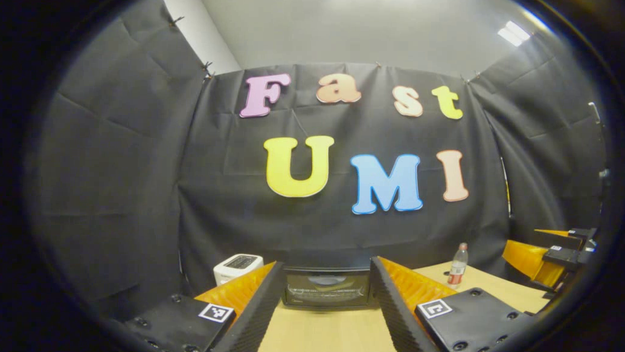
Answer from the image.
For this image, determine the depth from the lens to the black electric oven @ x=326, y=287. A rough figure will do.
~52 cm
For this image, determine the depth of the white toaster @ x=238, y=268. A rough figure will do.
~55 cm
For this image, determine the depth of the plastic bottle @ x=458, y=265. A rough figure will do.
~49 cm
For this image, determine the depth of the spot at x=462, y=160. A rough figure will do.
~91 cm
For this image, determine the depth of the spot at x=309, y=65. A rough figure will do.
~118 cm
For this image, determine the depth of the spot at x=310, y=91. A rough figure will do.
~110 cm
